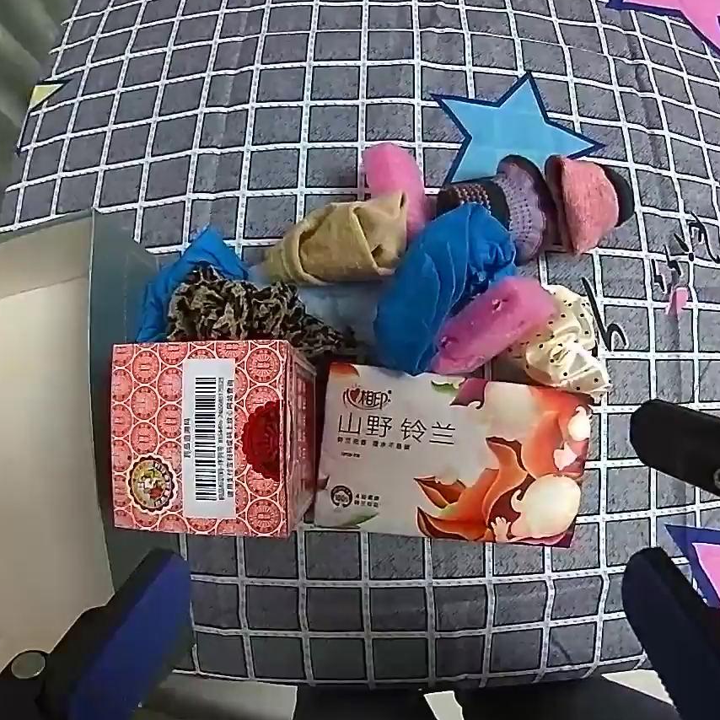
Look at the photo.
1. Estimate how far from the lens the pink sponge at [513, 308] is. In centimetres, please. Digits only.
25.8
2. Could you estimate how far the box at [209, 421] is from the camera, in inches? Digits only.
7.4
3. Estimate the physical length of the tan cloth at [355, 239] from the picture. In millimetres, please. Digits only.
78
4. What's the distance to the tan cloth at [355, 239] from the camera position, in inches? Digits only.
10.3
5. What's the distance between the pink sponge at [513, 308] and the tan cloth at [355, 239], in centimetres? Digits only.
9.0
